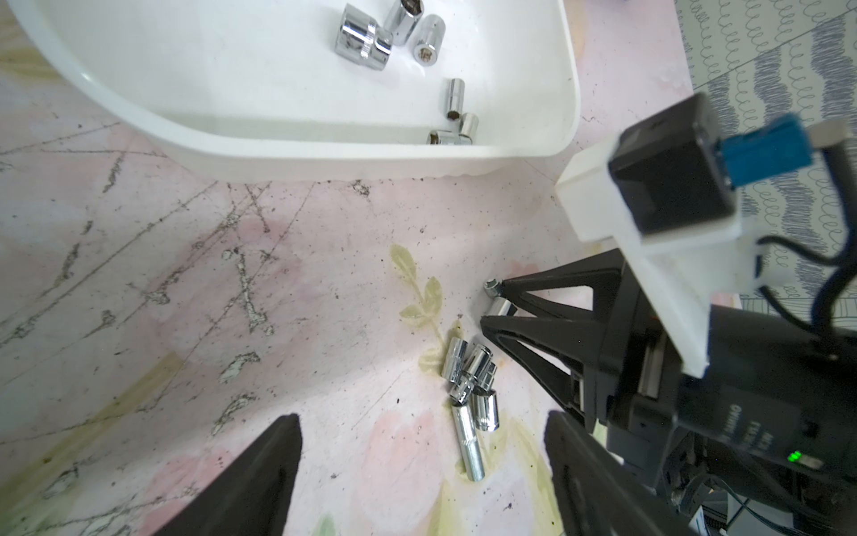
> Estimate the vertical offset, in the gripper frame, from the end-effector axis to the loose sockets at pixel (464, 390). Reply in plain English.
The TCP, moving up or down in gripper coordinates to center on the loose sockets at pixel (464, 390), needs to go 7.5cm down.
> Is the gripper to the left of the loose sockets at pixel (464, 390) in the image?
Yes.
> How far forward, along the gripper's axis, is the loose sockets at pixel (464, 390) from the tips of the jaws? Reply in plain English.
Along where the gripper points, the separation between its tips and the loose sockets at pixel (464, 390) is 8.0cm.
